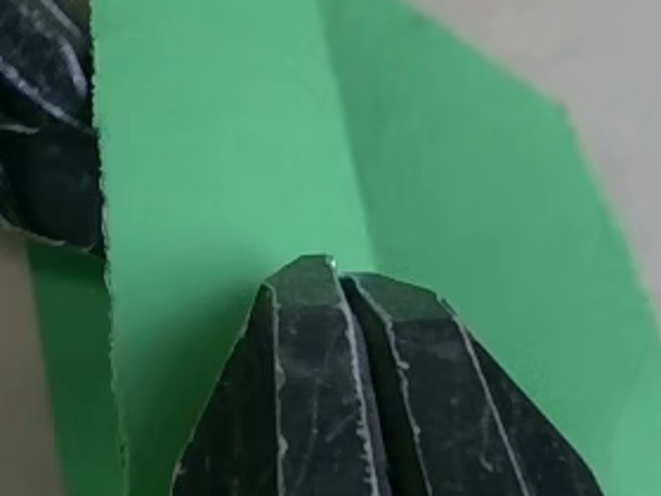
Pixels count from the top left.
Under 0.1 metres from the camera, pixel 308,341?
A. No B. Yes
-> B.
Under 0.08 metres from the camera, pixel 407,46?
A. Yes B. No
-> B.
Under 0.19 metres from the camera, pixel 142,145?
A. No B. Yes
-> B.
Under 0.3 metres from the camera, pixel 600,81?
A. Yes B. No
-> A.
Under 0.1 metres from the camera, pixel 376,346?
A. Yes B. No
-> A.
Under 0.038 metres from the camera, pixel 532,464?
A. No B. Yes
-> A.
